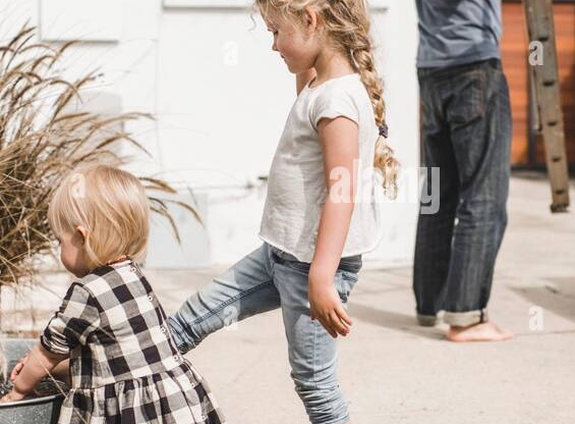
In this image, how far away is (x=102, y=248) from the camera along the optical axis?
282 centimetres

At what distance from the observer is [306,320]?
2970mm

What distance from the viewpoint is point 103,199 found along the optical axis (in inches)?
110

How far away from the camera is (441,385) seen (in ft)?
14.4

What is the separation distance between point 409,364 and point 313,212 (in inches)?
74.8

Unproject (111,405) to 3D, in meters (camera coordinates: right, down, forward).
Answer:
(-0.39, 0.42, 2.76)

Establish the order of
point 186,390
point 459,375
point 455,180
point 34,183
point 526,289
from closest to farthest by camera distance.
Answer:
point 186,390
point 34,183
point 459,375
point 455,180
point 526,289

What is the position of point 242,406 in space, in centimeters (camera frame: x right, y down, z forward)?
(-15, 65, 419)

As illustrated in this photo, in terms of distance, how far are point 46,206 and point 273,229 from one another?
105 centimetres

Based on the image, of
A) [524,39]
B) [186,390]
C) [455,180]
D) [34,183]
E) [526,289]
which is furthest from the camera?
[524,39]

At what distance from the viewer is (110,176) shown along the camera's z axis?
2839 mm

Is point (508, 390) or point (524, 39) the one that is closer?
point (508, 390)

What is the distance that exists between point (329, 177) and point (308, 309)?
12.8 inches

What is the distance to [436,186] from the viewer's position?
17.5ft

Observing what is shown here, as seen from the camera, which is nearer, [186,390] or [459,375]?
[186,390]

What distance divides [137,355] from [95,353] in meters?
0.09

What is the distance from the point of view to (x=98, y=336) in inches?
109

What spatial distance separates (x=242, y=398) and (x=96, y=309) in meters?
1.61

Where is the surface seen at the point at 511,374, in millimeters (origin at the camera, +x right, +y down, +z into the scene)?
(830, 603, 4548)

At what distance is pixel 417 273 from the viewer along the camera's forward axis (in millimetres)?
5475

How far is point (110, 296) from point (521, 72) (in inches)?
531

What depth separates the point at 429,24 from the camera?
519cm

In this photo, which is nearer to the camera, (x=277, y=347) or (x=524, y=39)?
(x=277, y=347)
